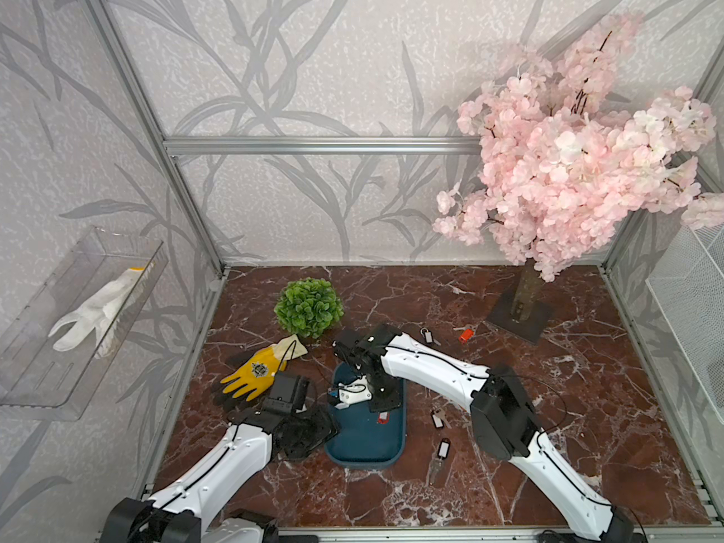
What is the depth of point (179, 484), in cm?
47.6
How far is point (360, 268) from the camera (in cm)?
123.2
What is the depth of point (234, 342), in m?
1.056
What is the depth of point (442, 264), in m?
1.256
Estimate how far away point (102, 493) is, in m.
0.794
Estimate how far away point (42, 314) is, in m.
0.666
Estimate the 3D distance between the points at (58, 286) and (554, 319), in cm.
107.8
